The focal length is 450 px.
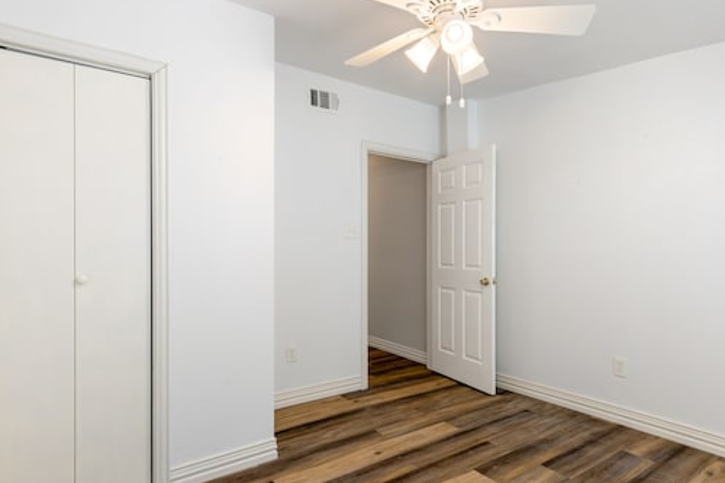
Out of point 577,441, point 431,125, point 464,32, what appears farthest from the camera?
point 431,125

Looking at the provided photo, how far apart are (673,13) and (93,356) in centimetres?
330

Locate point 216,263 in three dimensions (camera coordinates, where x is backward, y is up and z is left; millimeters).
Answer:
(-2370, -115, 744)

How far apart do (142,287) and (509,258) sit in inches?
109

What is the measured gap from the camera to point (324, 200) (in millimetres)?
3573

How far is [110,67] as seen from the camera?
2.13m

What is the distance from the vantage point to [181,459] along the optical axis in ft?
7.39

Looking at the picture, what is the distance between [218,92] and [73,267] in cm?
108

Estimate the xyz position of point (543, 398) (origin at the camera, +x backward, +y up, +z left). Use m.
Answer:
(-3.46, -1.23, -1.42)

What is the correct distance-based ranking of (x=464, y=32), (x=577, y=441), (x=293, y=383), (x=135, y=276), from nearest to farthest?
(x=464, y=32) < (x=135, y=276) < (x=577, y=441) < (x=293, y=383)

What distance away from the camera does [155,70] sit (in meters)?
2.20

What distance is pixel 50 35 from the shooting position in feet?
6.47

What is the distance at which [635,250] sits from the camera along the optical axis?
2975mm

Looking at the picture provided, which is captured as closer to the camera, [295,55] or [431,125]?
[295,55]

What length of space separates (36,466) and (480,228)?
3077mm

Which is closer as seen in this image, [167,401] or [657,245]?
[167,401]

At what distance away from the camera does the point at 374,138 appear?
151 inches

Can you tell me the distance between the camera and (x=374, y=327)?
5.30m

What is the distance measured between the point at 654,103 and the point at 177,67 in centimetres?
287

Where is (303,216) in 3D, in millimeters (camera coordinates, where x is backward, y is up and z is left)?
(-3481, 183, 439)

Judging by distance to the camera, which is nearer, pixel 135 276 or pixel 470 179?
pixel 135 276

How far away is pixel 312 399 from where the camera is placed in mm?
3463

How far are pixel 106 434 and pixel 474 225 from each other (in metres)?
2.83
